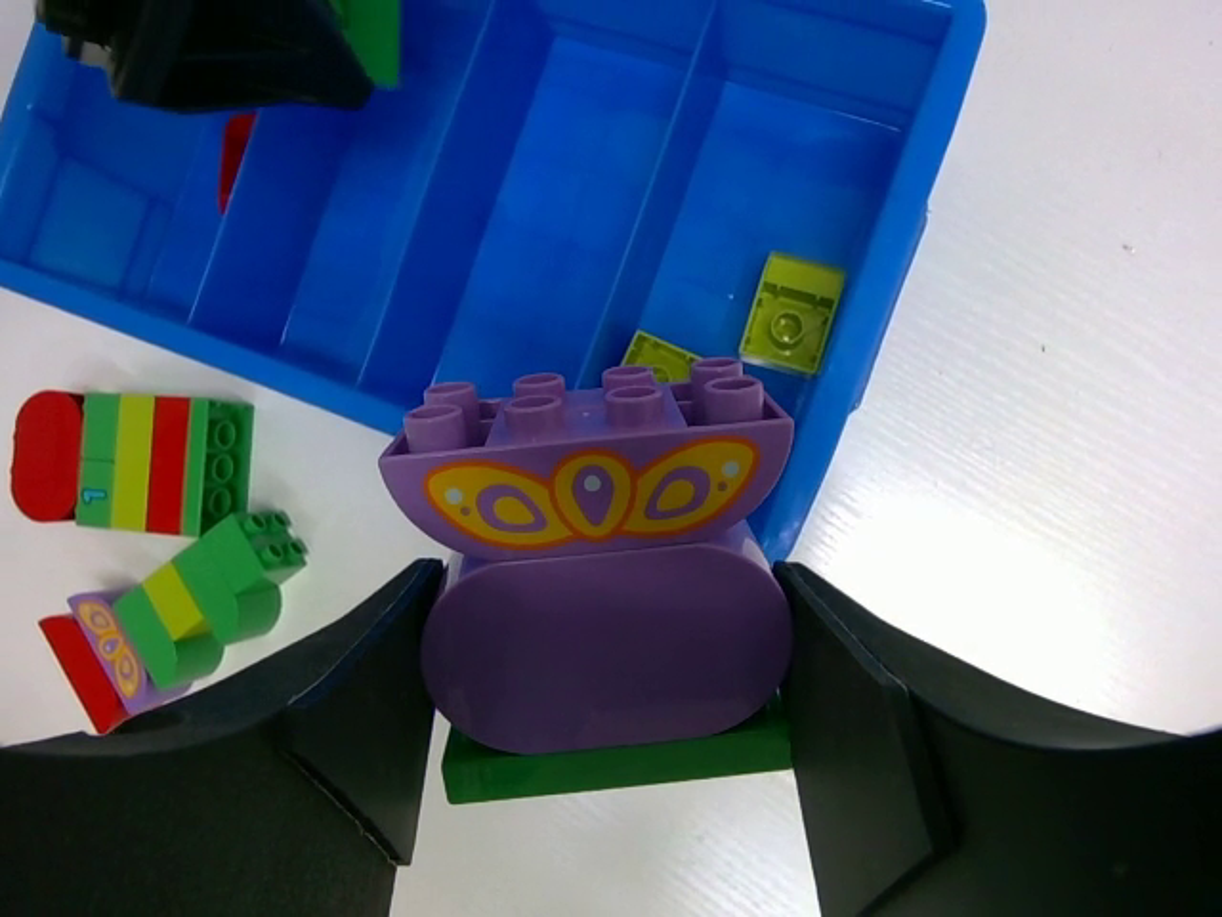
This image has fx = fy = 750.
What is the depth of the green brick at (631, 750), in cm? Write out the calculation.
Real size ≈ 5.9 cm
Opposite edges: (444, 767), (787, 736)
Size in pixels = √((787 − 444)² + (767 − 736)²) = 344 px
Distance from the camera = focal length × real size ÷ size in pixels = 750 × 5.9 ÷ 344 = 12.9 cm
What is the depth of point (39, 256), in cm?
31.9
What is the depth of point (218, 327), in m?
0.317
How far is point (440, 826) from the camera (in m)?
0.344
